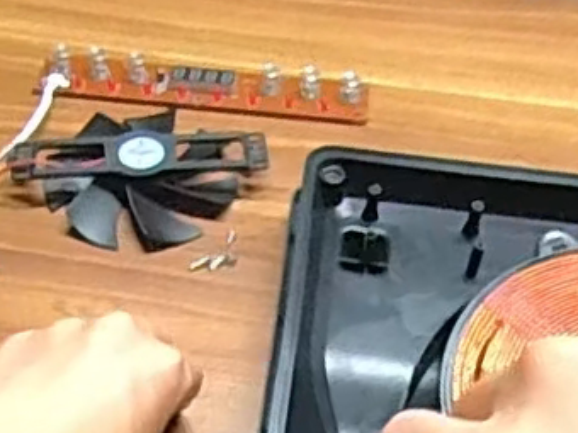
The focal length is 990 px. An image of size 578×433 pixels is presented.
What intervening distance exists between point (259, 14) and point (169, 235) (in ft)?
0.738

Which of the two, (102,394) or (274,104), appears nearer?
(102,394)

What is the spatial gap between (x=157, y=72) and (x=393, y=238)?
207 mm

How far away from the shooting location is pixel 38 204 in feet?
1.794

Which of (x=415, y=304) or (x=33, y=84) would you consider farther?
(x=33, y=84)

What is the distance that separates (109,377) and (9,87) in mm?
318

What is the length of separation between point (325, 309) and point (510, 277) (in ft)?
0.276

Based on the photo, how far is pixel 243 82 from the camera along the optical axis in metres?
0.614

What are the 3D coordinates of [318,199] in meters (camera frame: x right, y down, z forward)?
(0.015, -0.009, 0.498)

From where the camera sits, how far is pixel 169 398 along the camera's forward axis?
0.363 metres

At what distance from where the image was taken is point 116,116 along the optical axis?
0.591 meters

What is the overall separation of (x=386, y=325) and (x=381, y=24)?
289 millimetres

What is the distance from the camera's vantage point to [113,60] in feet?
2.044

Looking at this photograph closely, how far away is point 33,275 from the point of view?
0.504 meters

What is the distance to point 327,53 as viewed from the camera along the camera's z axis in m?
0.653

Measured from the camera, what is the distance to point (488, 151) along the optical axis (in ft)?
1.959

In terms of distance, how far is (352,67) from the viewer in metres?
0.642

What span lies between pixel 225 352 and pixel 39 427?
153 mm

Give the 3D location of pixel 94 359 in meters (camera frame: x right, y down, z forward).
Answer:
(-0.070, 0.051, 0.353)

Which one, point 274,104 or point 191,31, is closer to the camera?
point 274,104

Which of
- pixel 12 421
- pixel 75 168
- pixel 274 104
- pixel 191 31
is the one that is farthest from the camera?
pixel 191 31

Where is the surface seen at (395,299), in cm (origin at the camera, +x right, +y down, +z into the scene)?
(4.9, 3.9, 46.8)

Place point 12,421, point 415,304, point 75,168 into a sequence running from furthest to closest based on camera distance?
point 75,168 → point 415,304 → point 12,421
